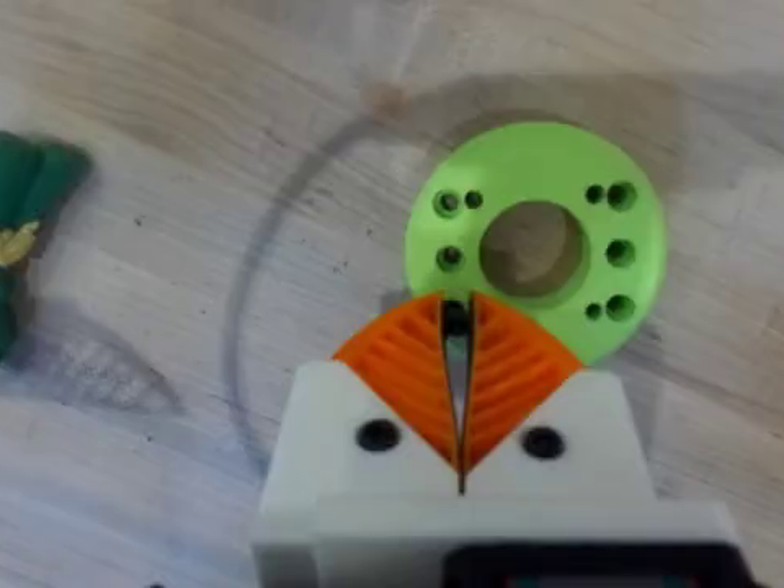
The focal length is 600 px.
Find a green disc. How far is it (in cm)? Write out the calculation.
Location: (530, 162)
Edge pixels: (424, 183), (663, 278)
Apparent size = sqrt((663 - 424)**2 + (278 - 183)**2) = 257 px
Actual size ~ 8.8 cm
Depth = focal length * actual size / apparent size = 600 * 8.8 / 257 = 20.5 cm
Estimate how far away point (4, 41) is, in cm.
21.5
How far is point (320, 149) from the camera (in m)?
0.22
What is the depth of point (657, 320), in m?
0.23
